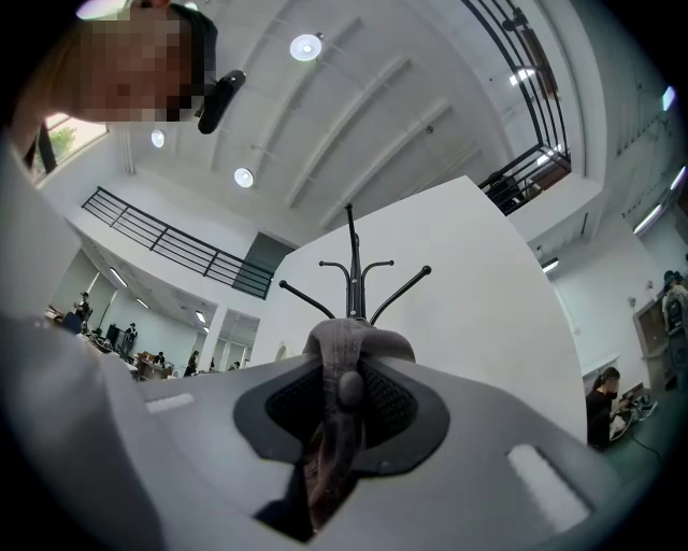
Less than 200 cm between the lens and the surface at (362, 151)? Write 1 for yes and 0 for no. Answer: 0
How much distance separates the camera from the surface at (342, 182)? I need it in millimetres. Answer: 4707 mm
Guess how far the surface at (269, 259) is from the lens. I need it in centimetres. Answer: 471.6 cm
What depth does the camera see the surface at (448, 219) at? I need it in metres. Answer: 0.613 m
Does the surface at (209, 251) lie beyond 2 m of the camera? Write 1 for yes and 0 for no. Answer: 1
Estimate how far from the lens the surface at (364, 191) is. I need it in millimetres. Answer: 4821 mm
